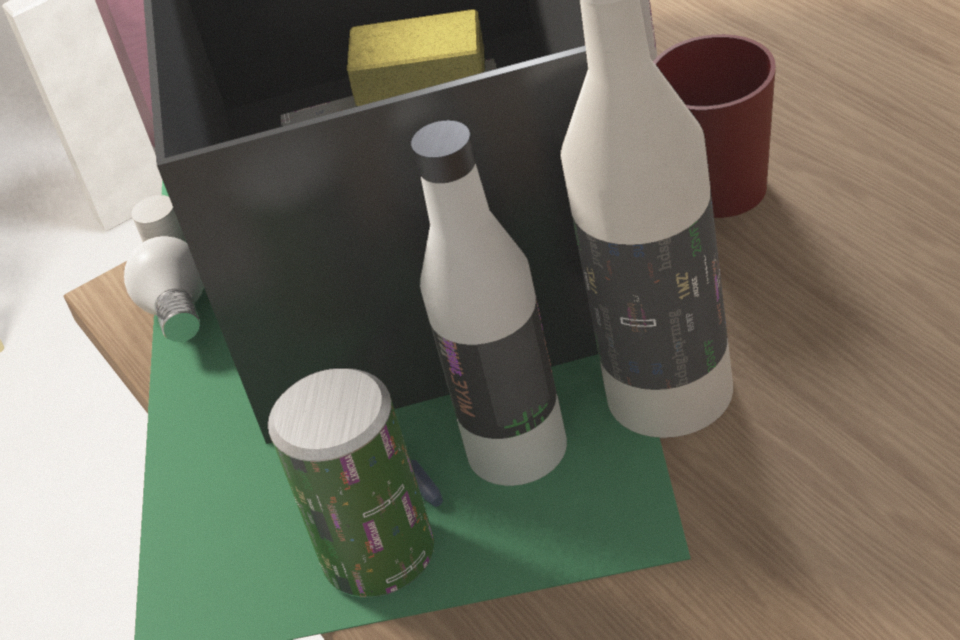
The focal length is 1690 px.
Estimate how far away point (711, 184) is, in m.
1.104
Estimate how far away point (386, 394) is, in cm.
88.5
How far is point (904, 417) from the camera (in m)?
0.968
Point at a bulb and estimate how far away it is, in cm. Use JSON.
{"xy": [166, 285], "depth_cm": 111.4}
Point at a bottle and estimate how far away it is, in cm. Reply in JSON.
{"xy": [485, 319], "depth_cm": 89.6}
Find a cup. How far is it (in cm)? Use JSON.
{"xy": [731, 124], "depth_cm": 106.3}
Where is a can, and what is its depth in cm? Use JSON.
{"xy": [353, 481], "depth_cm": 87.4}
